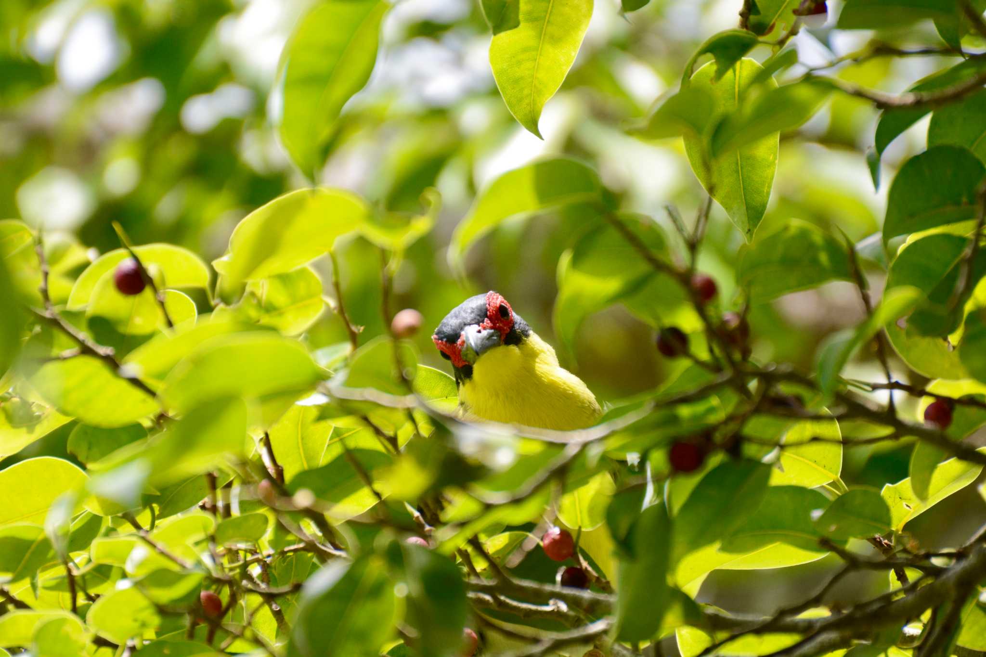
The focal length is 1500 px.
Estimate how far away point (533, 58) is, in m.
0.758
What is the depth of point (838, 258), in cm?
70.7
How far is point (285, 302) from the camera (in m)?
0.836
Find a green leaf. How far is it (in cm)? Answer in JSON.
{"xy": [742, 164], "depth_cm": 74.8}
